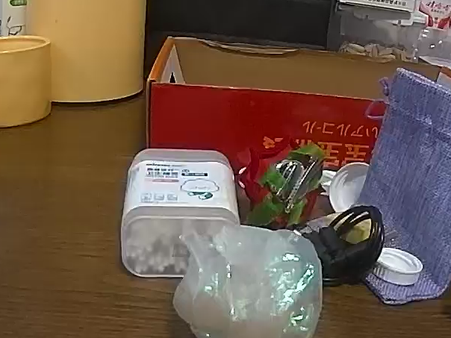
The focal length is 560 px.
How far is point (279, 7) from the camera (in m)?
0.678
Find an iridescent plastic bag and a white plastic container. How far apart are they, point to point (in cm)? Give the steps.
Iridescent plastic bag: at (250, 290), depth ≈ 21.8 cm
White plastic container: at (175, 192), depth ≈ 29.8 cm
Offset across the image ≈ 6.5 cm
Depth offset = 29.8 − 21.8 = 8.0 cm
Distance = √(offset across the image² + depth offset²) = √(6.5² + 8.0²) = 10.3 cm
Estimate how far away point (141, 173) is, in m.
0.316
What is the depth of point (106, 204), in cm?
36.9
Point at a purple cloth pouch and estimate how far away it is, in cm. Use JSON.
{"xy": [441, 152], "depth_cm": 31.5}
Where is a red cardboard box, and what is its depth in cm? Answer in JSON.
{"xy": [221, 98], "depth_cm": 40.2}
